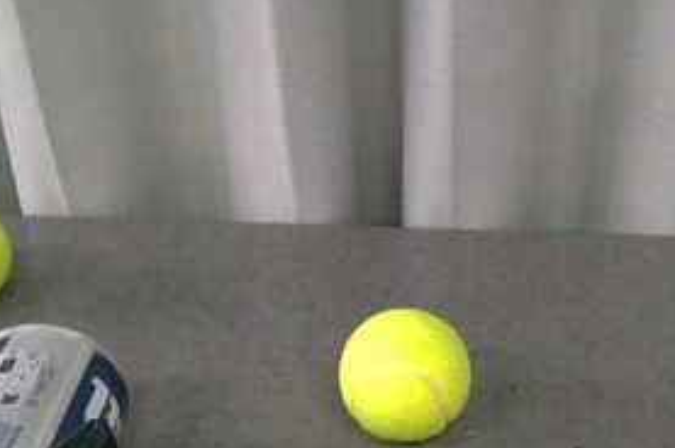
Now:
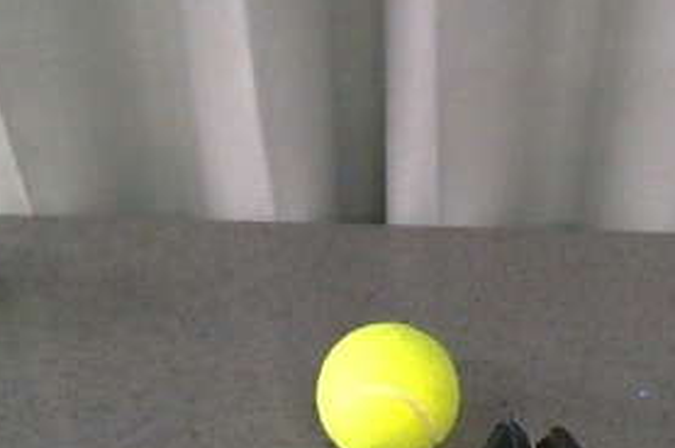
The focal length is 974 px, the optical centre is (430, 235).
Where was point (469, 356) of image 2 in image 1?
[479, 345]
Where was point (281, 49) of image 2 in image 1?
[306, 60]
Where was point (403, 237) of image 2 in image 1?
[418, 238]
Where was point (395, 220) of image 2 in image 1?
[411, 223]
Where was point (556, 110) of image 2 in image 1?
[564, 119]
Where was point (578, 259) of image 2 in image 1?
[584, 259]
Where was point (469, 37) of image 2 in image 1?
[481, 49]
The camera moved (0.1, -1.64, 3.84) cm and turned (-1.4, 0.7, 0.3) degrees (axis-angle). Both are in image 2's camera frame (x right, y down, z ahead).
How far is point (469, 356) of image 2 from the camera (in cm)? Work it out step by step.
Same point in image 1: (479, 345)
Lens distortion: small
Corrected for the turn = (479, 345) rotated by (1.4, -0.7, -0.3) degrees = (467, 321)
Parallax in y = 321 - 356 = -35 px
Pixels from centre = 321 - 235 = 86 px
Depth = (focal length × move down - pixels from centre × move ahead) / parallax = (974 × (-1.64) - 86 × 3.84) / (-35) = (-1597.36 - 330.24) / (-35) = -1927.6 / (-35) = 55.1 cm
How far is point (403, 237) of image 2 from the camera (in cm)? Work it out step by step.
Same point in image 1: (418, 238)
Lens distortion: small
Corrected for the turn = (418, 238) rotated by (1.4, -0.7, -0.3) degrees = (406, 214)
Parallax in y = 214 - 237 = -23 px
Pixels from centre = 214 - 235 = -21 px
Depth = (focal length × move down - pixels from centre × move ahead) / parallax = (974 × (-1.64) - (-21) × 3.84) / (-23) = (-1597.36 - (-80.64)) / (-23) = -1516.72 / (-23) = 65.9 cm
